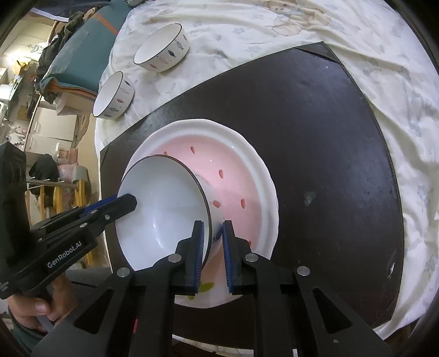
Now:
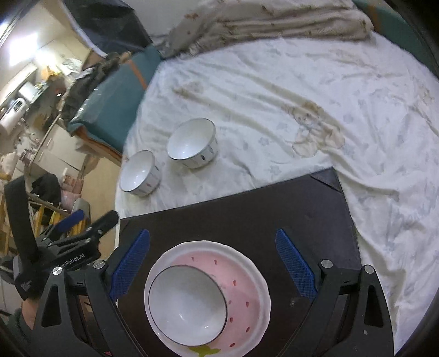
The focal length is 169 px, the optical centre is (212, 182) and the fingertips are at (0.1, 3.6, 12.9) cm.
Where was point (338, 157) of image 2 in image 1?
[327, 32]
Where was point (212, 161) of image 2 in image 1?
[184, 59]
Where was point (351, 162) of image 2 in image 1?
[342, 35]
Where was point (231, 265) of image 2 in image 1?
[213, 147]
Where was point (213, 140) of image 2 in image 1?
[180, 35]
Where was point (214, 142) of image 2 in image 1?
[183, 38]
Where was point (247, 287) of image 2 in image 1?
[238, 177]
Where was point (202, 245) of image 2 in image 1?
[175, 130]
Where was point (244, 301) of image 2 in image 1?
[237, 199]
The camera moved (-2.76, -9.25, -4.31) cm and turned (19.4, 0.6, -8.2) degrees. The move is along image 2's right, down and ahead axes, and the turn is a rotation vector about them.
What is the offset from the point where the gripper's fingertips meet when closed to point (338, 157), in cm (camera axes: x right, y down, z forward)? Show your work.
In image 1: (327, 32)
Lens distortion: too large to triangulate
Depth ≈ 22.5 cm
Right of the camera ≈ 21.2 cm
Down from the camera ≈ -4.2 cm
From the fingertips = (right, down, depth) - fingertips = (21.2, -4.2, 22.5) - (0.1, 3.6, 12.9) = (21.1, -7.8, 9.6) cm
Between the fingers? no
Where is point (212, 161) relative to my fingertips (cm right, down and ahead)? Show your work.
In image 1: (184, 59)
Lens distortion: too large to triangulate
Depth ≈ 34.9 cm
Right of the camera = (x - centre x) · depth / focal length = (212 - 212) · 34.9 / 169 = 0.0 cm
Down from the camera = (y - centre y) · depth / focal length = (161 - 182) · 34.9 / 169 = -4.3 cm
From the fingertips = (right, down, depth) - fingertips = (0.0, -4.3, 34.9) - (0.1, 3.6, 12.9) = (-0.1, -7.9, 22.0) cm
Between the fingers? no
